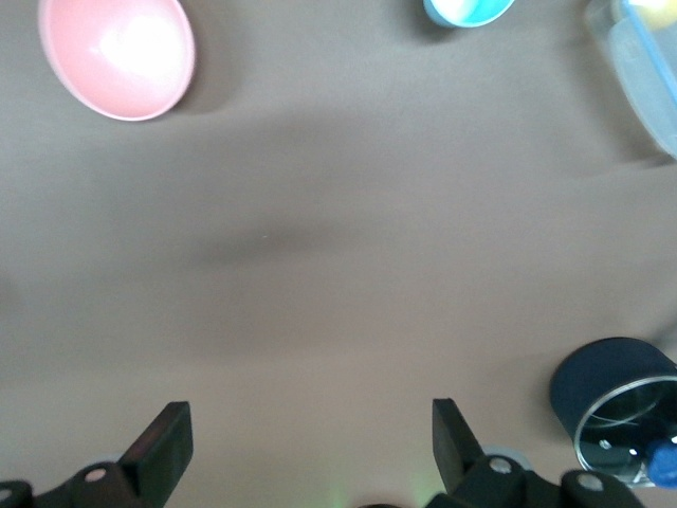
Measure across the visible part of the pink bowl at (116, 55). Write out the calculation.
Real span ≈ 13.5 cm
Edge pixels: (48, 60), (195, 60)
Apparent span = 195 - 48 = 147 px
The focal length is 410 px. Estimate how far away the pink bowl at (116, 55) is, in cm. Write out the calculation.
Distance from the camera = focal length · real span / apparent span = 410 · 13.5 / 147 = 37.7 cm
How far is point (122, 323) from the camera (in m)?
0.55
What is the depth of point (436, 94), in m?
0.43
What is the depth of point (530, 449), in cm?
60.8
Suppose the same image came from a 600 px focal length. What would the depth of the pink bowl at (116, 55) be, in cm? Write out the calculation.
Distance from the camera = focal length · real span / apparent span = 600 · 13.5 / 147 = 55.1 cm
